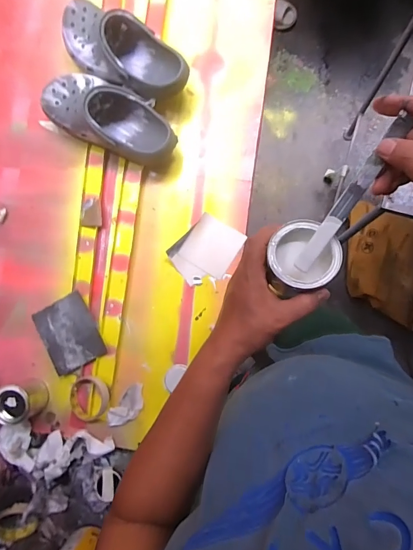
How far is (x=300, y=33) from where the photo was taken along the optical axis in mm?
1641

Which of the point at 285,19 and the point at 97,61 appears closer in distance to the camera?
the point at 97,61

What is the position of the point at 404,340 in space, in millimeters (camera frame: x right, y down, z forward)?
(744, 247, 1363)

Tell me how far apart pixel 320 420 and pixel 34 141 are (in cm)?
78.3

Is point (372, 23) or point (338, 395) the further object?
point (372, 23)

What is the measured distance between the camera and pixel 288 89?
1.594 m

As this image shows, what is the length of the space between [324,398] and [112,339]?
0.474m

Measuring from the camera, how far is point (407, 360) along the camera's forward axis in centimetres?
138.4

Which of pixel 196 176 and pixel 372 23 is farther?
pixel 372 23

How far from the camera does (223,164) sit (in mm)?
746

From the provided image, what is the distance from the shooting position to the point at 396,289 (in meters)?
1.335

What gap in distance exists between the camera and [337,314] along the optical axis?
4.583 feet

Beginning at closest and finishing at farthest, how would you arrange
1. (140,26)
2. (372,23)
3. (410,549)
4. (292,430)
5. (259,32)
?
(410,549)
(292,430)
(140,26)
(259,32)
(372,23)

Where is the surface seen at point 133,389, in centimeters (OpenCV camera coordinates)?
(-14.4, 22.7, 71.9)

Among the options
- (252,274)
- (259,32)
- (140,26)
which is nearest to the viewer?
(252,274)

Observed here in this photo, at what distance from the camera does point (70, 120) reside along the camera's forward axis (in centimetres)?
71.7

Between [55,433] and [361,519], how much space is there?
657 mm

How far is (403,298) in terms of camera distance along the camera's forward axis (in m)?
1.347

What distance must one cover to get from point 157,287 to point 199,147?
30.4 cm

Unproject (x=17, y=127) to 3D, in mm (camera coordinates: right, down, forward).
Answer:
(-410, -321, 791)

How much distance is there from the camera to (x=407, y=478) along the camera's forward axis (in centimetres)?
24.5

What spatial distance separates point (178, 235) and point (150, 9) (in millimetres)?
481

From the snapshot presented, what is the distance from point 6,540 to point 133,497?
1.778 ft
